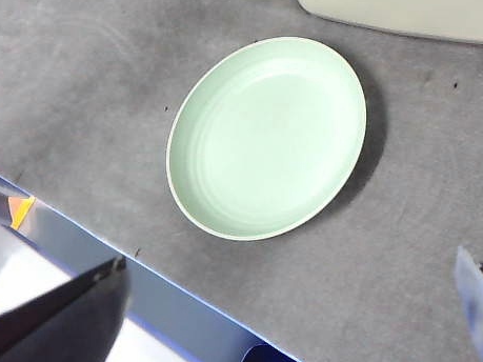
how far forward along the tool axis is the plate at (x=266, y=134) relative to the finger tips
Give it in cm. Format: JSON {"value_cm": 31.5}
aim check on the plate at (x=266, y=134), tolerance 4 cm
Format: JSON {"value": false}
